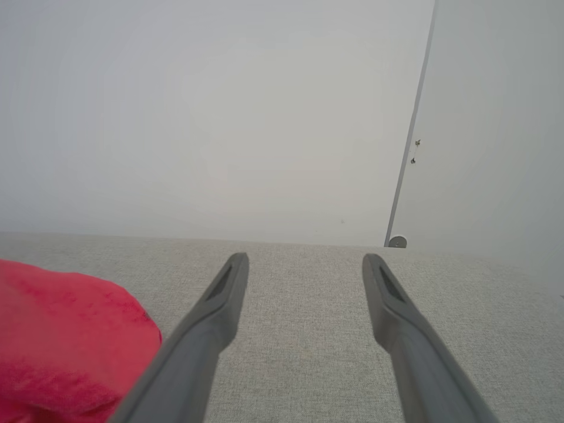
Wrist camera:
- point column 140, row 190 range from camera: 56.9 cm
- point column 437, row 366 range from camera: 6.2 cm
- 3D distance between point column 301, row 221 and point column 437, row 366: 53.3 cm
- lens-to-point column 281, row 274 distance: 33.3 cm
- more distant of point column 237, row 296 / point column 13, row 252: point column 13, row 252
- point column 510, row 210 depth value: 63.0 cm
